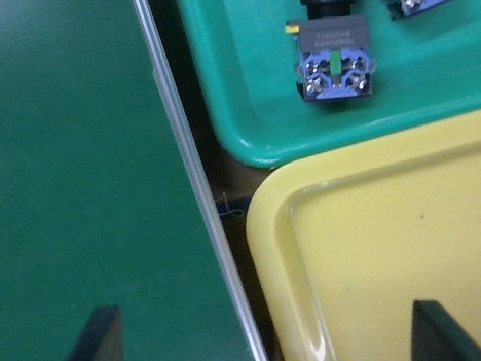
- Sideways move to line up with the green tray seen at (x=478, y=51), please. Answer in a sentence.
- The lateral move that lines the hand up with the green tray seen at (x=478, y=51) is 0.119 meters to the right.
- Project the fingertip-to-green tray seen at (x=478, y=51) vector onto the approach axis: how long is it? Answer in a sentence.
- Ignoring sideways offset, the green tray seen at (x=478, y=51) is ahead of the fingertips along the gripper's axis by 0.101 meters.
- Relative to the claw's center line in the wrist camera, how far up or down is the green tray seen at (x=478, y=51)? Answer in a sentence.
- Relative to where the jaws point in the wrist view, the green tray seen at (x=478, y=51) is 0.094 meters up.
